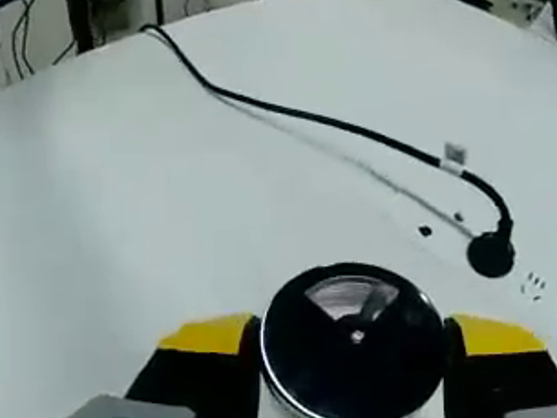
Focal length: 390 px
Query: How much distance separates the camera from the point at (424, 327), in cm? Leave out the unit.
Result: 10.0
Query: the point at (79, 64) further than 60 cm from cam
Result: nope
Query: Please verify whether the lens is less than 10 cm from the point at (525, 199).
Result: nope
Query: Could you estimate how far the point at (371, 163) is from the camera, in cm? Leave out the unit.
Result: 32.6
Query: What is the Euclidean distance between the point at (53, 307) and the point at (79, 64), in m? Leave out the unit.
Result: 0.357
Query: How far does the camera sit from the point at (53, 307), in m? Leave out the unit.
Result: 0.230
